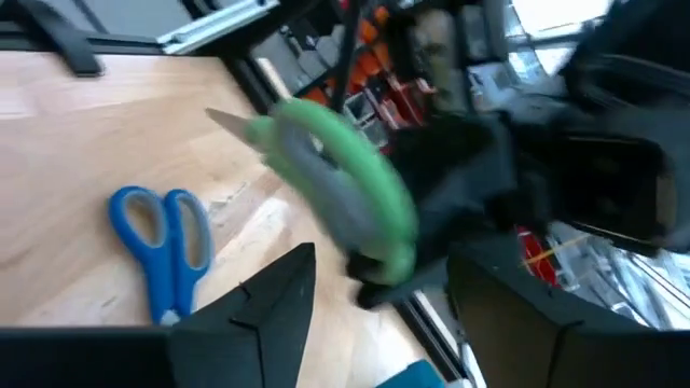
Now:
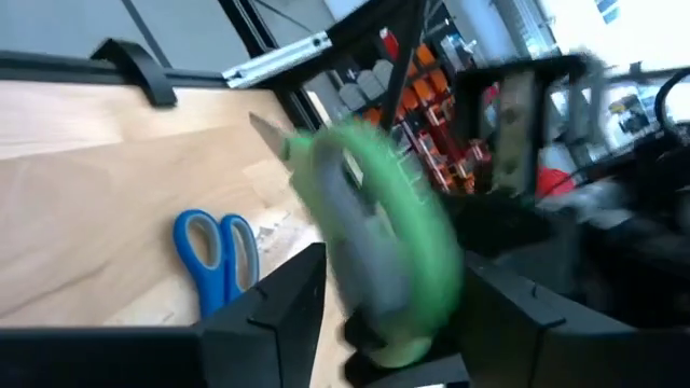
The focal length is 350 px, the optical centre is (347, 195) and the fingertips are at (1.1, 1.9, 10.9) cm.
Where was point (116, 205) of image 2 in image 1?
[37, 186]
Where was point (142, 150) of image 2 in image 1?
[63, 124]
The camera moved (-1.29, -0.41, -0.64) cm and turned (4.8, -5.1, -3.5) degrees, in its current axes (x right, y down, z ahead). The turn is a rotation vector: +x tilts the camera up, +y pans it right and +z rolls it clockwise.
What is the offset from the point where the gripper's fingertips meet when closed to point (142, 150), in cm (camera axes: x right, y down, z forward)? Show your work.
Match in image 1: (63, 124)
Lens distortion: small
Corrected for the turn = (63, 124) rotated by (-4.8, 5.1, 3.5) degrees = (118, 143)
Disparity in x = 118 − 142 = -24 px
Pixels from centre = 118 − 347 = -229 px
Depth = (focal length × move right − pixels from centre × move ahead) / disparity = (350 × (-1.29) − (-229) × (-0.64)) / (-24) = (-451.5 − 146.56) / (-24) = -598.06 / (-24) = 24.9 cm
Right of the camera = (x − centre x) × depth / focal length = (142 − 347) × 24.9 / 350 = -14.6 cm
Down from the camera = (y − centre y) × depth / focal length = (150 − 195) × 24.9 / 350 = -3.2 cm
From the fingertips = (right, down, depth) − fingertips = (-14.6, -3.2, 24.9) − (1.1, 1.9, 10.9) = (-15.7, -5.1, 14.0) cm
Between the fingers? no
